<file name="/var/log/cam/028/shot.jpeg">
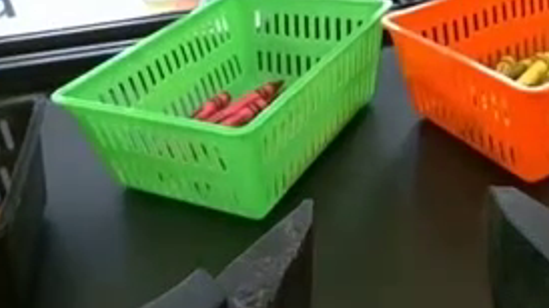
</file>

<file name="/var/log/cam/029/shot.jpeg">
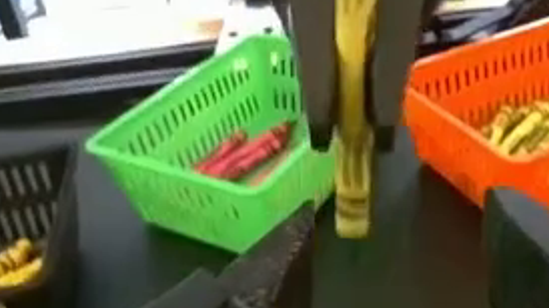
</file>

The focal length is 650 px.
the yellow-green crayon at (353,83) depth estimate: 5.9 in
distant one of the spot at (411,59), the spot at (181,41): the spot at (181,41)
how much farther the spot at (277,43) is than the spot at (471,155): 4.8 in
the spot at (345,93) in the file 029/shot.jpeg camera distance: 6.0 in
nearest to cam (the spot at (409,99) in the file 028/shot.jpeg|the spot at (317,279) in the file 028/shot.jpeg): the spot at (317,279) in the file 028/shot.jpeg
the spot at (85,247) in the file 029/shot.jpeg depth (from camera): 14.4 in
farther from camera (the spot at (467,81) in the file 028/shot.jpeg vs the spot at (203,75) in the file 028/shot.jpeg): the spot at (203,75) in the file 028/shot.jpeg
